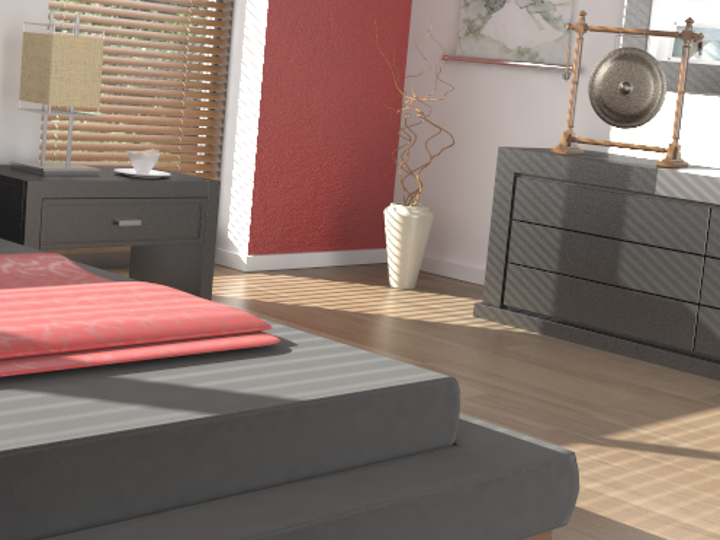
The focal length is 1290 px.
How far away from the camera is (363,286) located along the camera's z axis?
16.3 ft

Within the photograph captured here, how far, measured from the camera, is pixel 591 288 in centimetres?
420

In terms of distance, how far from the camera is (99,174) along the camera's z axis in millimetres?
4053

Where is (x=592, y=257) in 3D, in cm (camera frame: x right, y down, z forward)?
(76, -4, 419)

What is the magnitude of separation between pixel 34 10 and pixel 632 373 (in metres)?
2.19

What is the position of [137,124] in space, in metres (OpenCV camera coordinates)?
(-0.84, -0.55, 4.88)

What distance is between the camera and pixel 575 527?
2.48 metres

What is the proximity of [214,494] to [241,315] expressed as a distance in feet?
1.85

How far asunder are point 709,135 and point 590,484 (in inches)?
82.5

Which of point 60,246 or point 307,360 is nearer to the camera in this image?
point 307,360

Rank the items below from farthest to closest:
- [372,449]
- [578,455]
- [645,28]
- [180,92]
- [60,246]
[180,92], [645,28], [60,246], [578,455], [372,449]

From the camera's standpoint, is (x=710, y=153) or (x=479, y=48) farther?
(x=479, y=48)

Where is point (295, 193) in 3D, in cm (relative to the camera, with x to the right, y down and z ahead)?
(-26, -31, 518)

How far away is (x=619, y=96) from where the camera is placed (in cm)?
433

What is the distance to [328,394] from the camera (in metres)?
2.09

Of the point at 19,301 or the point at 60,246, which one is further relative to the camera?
the point at 60,246

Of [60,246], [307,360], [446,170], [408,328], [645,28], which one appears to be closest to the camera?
[307,360]

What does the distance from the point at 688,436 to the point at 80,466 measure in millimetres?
1895

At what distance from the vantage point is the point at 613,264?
13.6ft

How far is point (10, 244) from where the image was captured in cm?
328

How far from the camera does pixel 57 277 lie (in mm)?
2736

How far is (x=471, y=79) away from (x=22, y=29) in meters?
1.91

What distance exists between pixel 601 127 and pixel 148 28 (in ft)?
5.67
